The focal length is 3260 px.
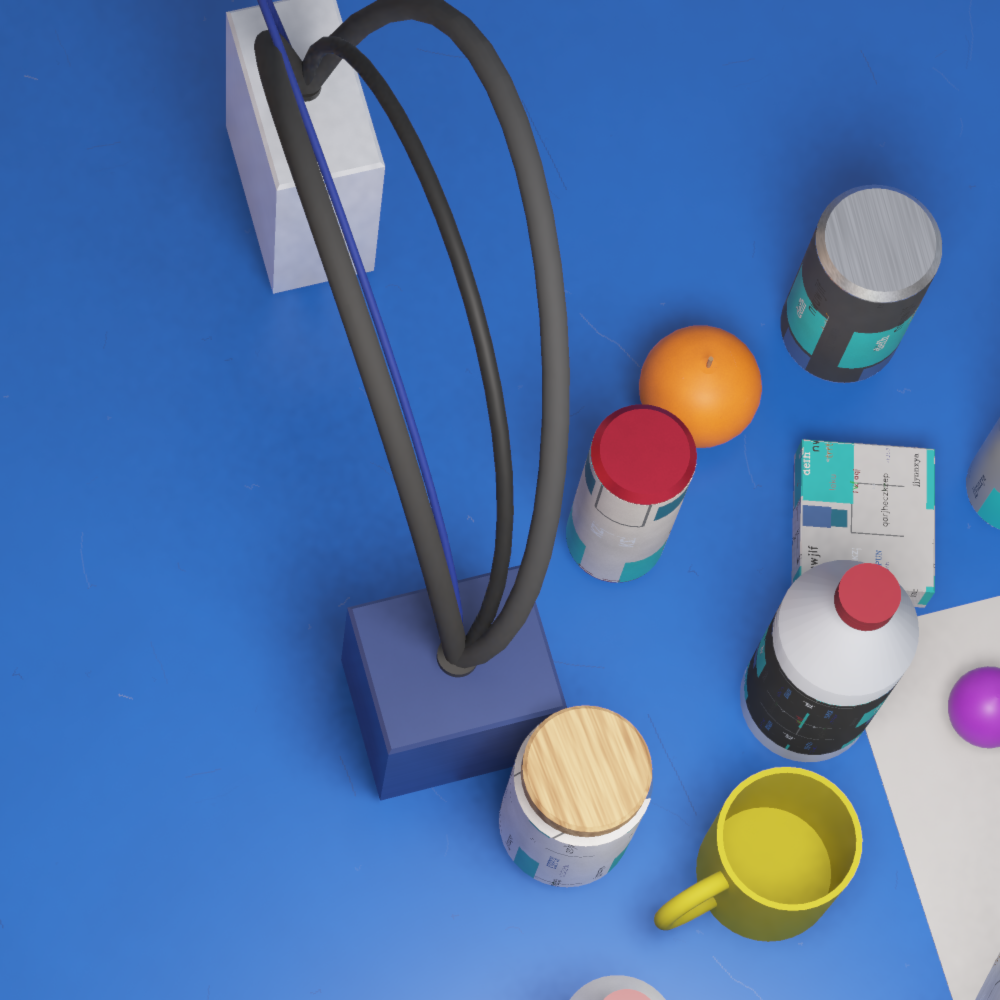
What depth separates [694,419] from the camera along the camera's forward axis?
1711 millimetres

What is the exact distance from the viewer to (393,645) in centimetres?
160.8

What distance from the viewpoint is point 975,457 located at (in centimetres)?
174.6

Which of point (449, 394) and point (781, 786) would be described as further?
point (449, 394)

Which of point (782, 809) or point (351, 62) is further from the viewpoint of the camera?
point (782, 809)

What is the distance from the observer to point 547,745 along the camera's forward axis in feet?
5.169

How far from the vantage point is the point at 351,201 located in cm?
168.0

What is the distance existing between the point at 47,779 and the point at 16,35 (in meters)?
0.426

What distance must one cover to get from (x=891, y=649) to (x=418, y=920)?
0.285 m

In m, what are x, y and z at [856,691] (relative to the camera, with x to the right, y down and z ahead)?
(0.173, 0.093, 1.583)

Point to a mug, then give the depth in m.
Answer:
(772, 857), 1.683 m

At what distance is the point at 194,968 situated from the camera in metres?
1.644

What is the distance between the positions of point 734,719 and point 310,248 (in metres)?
0.334

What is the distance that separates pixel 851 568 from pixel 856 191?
23.5 cm

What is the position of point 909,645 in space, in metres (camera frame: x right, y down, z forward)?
(0.200, 0.071, 1.587)

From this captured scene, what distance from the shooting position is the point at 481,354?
147.6 centimetres

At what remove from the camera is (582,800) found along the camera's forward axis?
1568mm

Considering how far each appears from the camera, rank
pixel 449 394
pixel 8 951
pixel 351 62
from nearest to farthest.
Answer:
1. pixel 351 62
2. pixel 8 951
3. pixel 449 394
